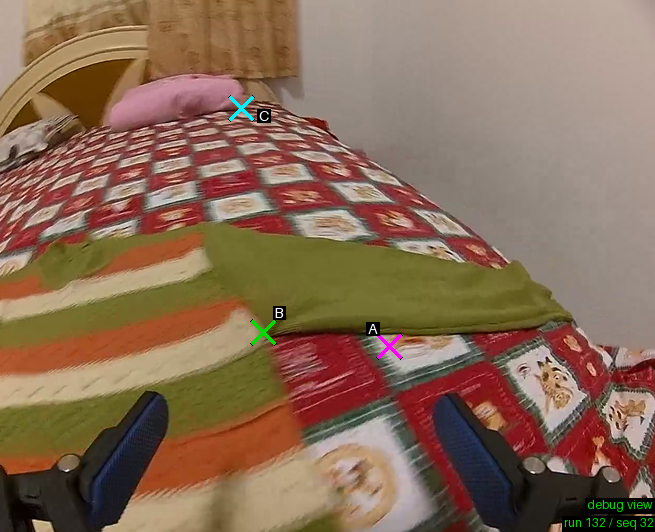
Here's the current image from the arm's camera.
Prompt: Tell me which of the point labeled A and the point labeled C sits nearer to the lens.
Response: the point labeled A

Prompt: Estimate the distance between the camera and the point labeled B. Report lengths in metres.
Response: approximately 0.226 m

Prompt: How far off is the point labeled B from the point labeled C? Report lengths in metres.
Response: approximately 1.141 m

